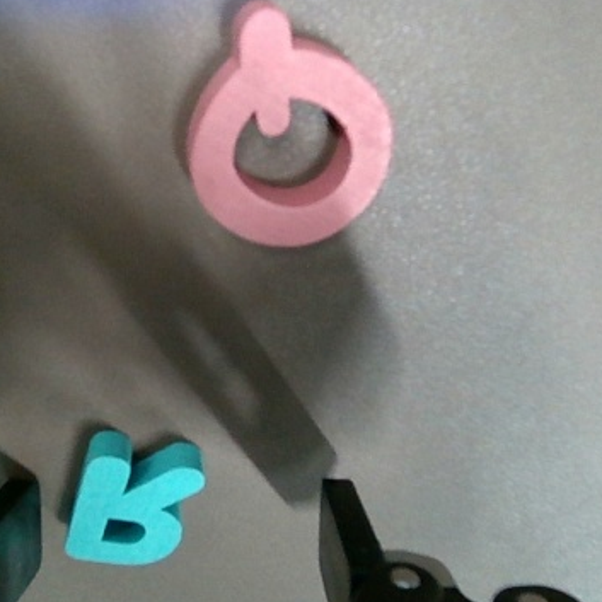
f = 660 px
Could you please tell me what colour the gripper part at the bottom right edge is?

Black

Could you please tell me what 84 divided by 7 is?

12

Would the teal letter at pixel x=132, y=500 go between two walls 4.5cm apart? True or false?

True

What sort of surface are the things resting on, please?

A plain grey surface

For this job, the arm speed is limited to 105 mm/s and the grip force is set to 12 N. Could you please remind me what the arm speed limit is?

105 mm/s

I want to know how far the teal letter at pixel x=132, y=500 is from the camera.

It's 14.2cm away.

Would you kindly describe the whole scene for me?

Two letter-shaped pieces lie on a plain grey surface: a pink one like a Q near the top and a teal one like an R at the lower left, both appearing upside down. Dark shadows fall across the surface between them. Dark gripper parts are visible along the bottom edge.

